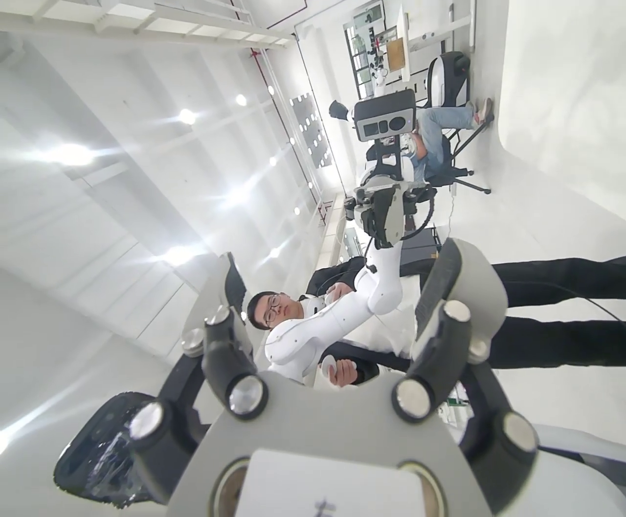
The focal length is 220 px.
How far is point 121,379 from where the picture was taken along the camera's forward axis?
294.5 centimetres

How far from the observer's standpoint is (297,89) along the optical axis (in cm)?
568.1

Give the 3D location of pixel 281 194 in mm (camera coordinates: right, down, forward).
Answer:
(-1234, -1167, 5392)

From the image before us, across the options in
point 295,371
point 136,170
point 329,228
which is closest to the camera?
point 295,371

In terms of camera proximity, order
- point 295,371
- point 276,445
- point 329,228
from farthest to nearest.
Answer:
1. point 329,228
2. point 295,371
3. point 276,445

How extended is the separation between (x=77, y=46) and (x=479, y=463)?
201.14 inches

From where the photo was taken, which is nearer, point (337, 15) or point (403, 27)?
point (403, 27)

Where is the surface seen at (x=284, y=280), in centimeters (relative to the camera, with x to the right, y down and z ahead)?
(-111.4, 90.0, 512.5)

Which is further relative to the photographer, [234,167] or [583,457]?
[234,167]

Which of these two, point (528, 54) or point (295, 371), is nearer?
point (528, 54)

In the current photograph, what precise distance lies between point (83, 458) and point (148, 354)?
385.6 cm

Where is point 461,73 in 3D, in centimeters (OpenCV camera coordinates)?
(130.1, -168.7, 218.9)

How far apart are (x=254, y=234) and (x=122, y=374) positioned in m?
2.833

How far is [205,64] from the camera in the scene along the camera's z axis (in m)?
4.150

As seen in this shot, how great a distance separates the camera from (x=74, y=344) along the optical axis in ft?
8.631

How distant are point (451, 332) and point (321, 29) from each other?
6897mm

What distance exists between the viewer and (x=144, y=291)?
3.237 m

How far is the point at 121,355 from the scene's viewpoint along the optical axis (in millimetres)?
2978

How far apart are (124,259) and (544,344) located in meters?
4.322

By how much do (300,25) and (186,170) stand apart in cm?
435.4

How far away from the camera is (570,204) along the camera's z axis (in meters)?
1.203

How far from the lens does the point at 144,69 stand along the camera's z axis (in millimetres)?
3390

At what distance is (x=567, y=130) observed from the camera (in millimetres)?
269
